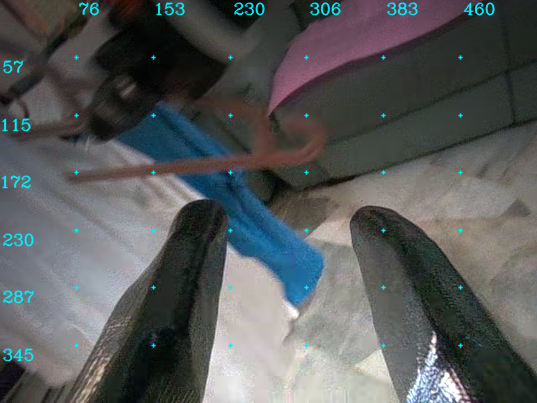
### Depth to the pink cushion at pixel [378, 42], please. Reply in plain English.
I'd estimate 81.9 centimeters.

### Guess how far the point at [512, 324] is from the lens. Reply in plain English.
It's 68.5 centimeters away.

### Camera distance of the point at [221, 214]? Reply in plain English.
Roughly 9.2 centimeters.

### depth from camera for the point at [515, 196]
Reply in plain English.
84.3 centimeters or so.

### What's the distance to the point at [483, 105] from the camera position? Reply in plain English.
Somewhere near 89.1 centimeters.

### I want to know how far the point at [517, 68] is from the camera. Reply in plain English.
It's about 81.8 centimeters away.

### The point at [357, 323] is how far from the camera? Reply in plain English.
It's about 85.1 centimeters away.

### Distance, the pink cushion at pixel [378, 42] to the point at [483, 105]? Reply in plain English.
34.0 centimeters

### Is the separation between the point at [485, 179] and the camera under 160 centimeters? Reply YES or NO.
YES

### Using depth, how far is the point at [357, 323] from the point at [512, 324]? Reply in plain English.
My estimate is 32.6 centimeters.

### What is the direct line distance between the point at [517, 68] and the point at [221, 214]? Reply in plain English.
About 100.9 centimeters.

